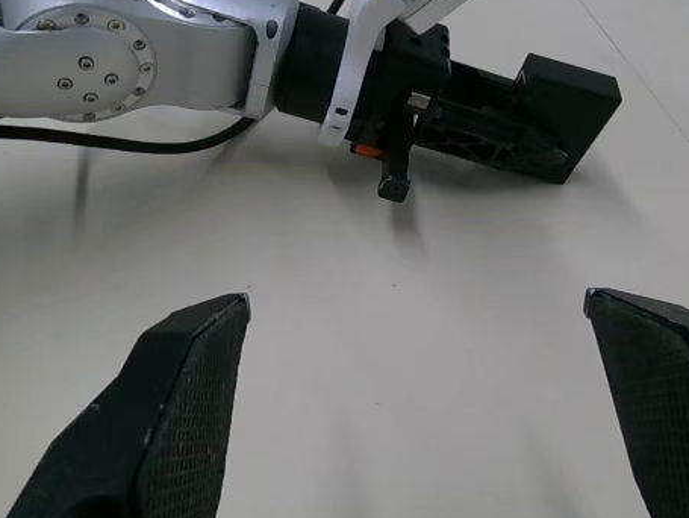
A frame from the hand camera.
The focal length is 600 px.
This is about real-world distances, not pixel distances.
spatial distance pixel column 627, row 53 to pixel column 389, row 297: 24.1 centimeters.
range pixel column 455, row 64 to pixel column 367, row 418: 15.7 centimeters.
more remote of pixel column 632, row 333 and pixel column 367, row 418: Pixel column 367, row 418.
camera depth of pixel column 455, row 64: 26.3 centimeters.
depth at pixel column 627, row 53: 36.8 centimeters.
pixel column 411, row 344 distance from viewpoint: 24.4 centimeters.
